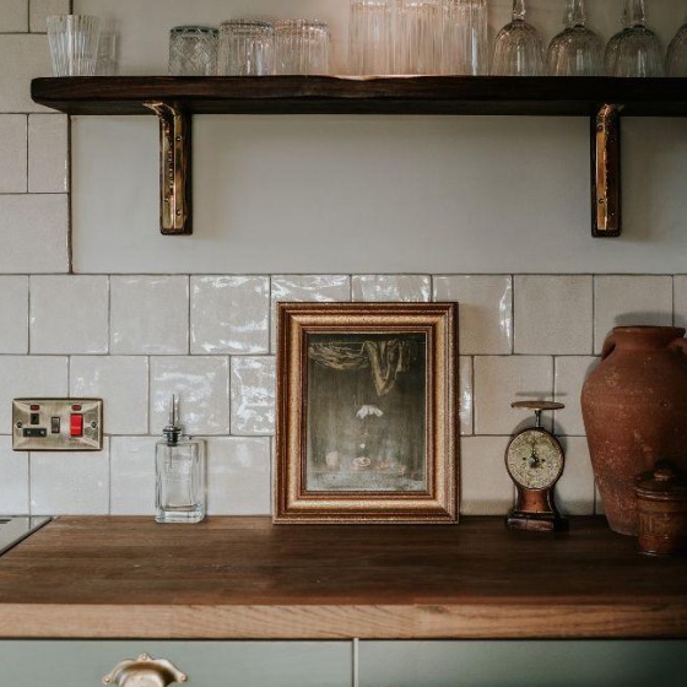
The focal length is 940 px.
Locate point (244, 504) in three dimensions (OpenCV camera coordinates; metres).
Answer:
(-0.21, 0.35, 2.05)

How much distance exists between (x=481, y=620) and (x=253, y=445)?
28.5 inches

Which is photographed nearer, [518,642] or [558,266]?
[518,642]

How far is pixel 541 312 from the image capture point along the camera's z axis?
2034 millimetres

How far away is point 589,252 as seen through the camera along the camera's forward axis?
2.03 m

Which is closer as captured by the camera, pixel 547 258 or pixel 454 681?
pixel 454 681

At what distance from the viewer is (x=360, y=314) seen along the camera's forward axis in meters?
2.00

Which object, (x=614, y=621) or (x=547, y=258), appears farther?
(x=547, y=258)

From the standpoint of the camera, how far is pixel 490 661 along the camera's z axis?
1.49 m

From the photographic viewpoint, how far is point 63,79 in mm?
1794

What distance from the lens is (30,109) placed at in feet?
6.60

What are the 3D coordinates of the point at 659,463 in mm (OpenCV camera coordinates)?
(590, 223, 1782)

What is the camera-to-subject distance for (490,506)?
2.05 meters

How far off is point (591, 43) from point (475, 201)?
15.4 inches

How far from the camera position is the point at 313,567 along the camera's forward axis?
1657 millimetres

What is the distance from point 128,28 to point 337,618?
1310mm

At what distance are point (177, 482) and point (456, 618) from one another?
30.0 inches

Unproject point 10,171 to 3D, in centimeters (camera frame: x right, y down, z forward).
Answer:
(-72, -37, 202)

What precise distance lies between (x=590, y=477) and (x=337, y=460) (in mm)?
545

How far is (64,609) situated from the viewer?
147cm

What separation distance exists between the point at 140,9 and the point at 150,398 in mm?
842
